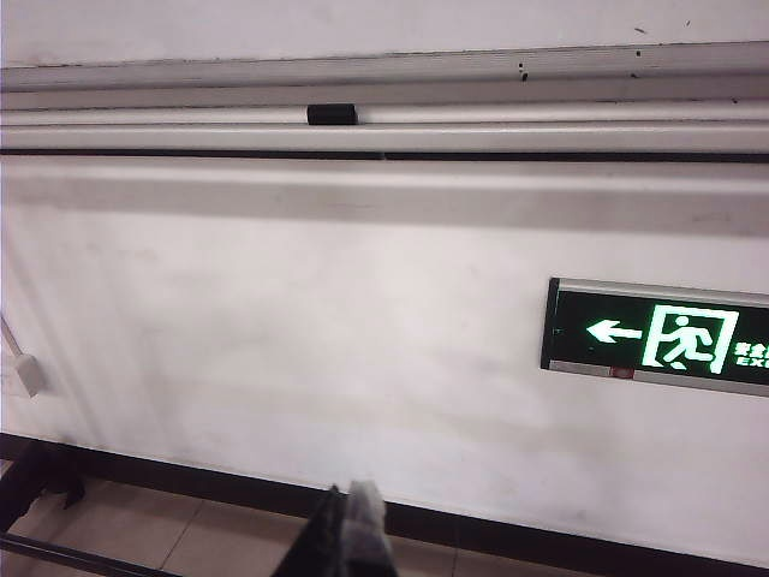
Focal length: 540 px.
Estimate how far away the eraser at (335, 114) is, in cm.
40.2
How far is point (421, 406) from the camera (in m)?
1.004
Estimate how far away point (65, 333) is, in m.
1.139
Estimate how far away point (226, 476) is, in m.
1.273
